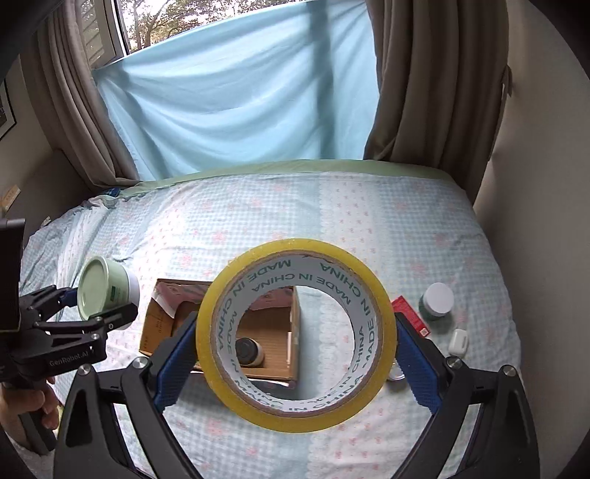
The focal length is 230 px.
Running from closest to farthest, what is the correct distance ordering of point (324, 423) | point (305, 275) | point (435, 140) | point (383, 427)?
point (324, 423) → point (305, 275) → point (383, 427) → point (435, 140)

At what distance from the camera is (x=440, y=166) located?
0.721 m

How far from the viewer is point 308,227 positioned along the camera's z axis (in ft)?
1.939

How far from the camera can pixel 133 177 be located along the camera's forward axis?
101.7 centimetres

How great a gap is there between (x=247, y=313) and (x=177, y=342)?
1.326ft

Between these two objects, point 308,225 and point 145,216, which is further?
point 145,216

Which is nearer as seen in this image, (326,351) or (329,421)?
(329,421)

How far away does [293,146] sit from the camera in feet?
3.104

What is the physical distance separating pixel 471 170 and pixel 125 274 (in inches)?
39.50

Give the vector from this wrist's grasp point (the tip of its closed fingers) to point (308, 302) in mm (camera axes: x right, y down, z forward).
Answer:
(28, 70, 347)

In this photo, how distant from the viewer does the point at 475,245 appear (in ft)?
1.604

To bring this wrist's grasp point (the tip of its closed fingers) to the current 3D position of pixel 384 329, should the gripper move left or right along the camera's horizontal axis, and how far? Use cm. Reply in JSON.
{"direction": "right", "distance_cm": 3.9}

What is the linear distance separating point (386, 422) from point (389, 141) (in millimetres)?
825

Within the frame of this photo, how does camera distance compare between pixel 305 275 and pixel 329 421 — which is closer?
pixel 329 421

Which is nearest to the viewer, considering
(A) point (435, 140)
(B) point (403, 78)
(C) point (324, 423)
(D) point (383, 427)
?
(C) point (324, 423)

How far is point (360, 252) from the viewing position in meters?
0.526

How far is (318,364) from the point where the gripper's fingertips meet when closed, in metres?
0.329

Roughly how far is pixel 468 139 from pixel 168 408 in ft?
4.008

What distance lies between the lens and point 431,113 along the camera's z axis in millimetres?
544

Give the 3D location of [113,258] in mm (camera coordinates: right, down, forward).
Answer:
(-664, 21, 629)

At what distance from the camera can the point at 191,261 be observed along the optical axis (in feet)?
1.884

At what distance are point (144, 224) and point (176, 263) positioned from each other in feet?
0.941

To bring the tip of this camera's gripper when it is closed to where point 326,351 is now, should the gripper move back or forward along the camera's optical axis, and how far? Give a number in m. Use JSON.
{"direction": "forward", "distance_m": 0.285}

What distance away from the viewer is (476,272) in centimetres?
44.1

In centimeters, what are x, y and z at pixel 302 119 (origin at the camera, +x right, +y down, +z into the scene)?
(3.0, -56.0, 83.1)

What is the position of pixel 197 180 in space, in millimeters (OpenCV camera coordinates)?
(-378, -278, 784)

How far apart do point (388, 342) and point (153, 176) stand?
1464mm
